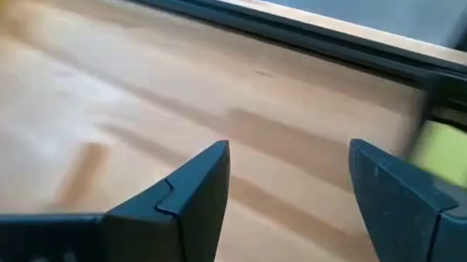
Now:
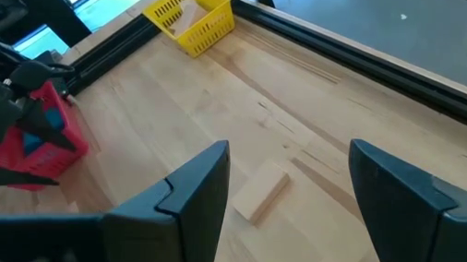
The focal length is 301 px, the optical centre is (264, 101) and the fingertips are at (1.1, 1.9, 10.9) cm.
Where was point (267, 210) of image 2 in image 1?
[79, 187]
